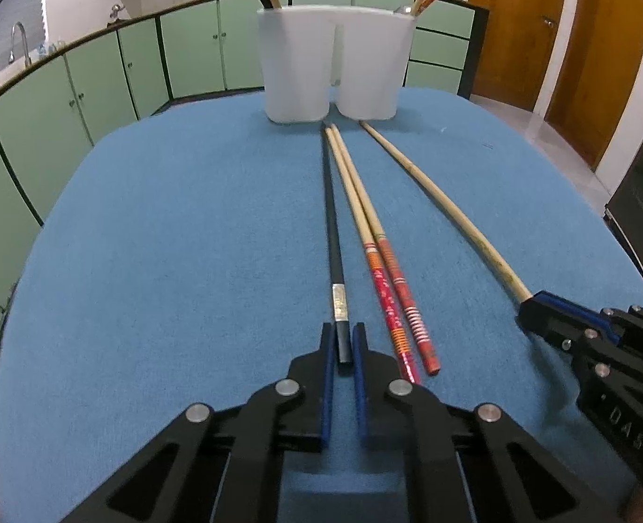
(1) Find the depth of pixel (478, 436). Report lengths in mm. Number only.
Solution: 56
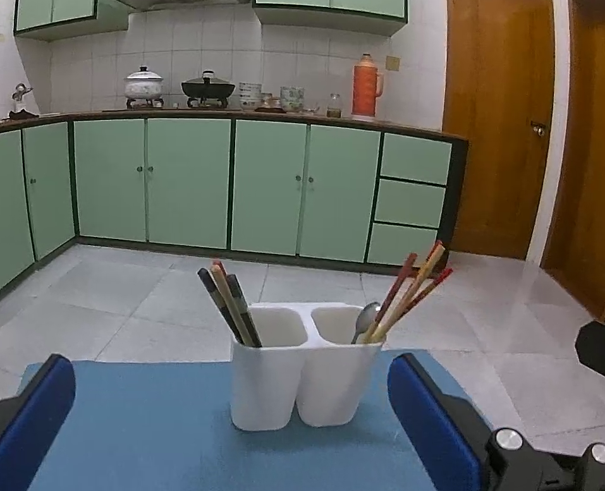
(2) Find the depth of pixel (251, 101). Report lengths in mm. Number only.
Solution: 1891
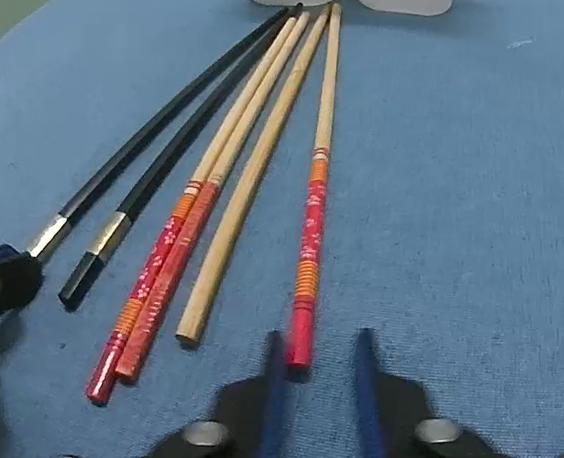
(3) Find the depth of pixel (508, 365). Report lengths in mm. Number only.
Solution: 116
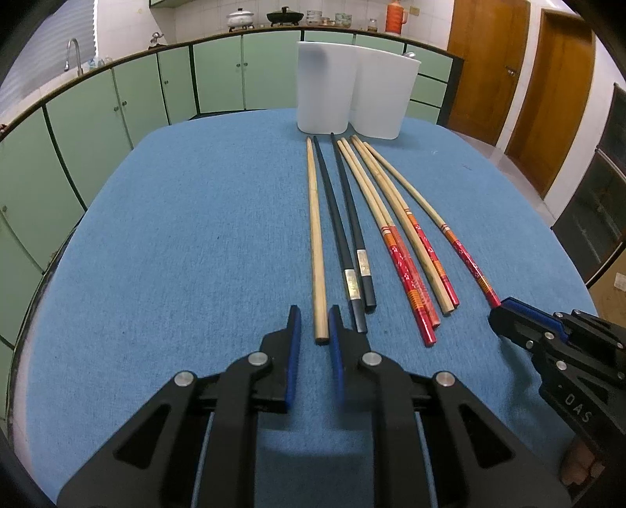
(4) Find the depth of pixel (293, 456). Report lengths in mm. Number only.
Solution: 82
